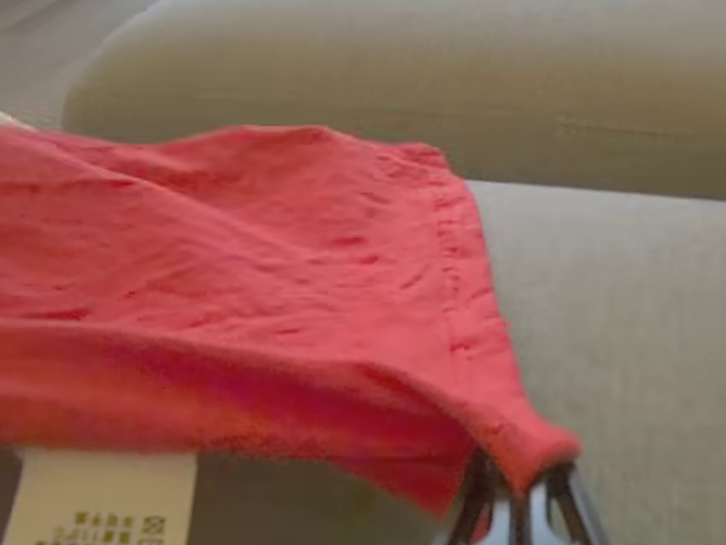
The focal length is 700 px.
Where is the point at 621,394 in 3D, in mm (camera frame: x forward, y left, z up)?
(181, -70, -32)

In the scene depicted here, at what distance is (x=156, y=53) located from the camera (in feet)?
1.895

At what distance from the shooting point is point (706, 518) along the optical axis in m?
0.144

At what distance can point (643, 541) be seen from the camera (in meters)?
0.143

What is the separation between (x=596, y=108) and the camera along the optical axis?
0.451 m

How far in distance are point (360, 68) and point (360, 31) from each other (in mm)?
36

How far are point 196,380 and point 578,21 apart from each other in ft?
1.432

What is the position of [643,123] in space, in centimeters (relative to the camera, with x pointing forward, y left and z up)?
(44.1, -17.7, 9.6)

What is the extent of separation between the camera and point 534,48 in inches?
18.98

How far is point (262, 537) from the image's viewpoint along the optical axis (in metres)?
0.164

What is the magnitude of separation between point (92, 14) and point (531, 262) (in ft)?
6.204

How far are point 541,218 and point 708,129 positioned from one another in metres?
0.236

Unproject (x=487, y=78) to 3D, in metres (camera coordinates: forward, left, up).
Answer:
(0.477, -0.082, 0.126)

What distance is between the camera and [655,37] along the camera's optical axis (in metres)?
0.475

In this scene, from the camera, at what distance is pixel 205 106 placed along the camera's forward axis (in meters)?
0.535

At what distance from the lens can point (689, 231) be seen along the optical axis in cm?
24.9
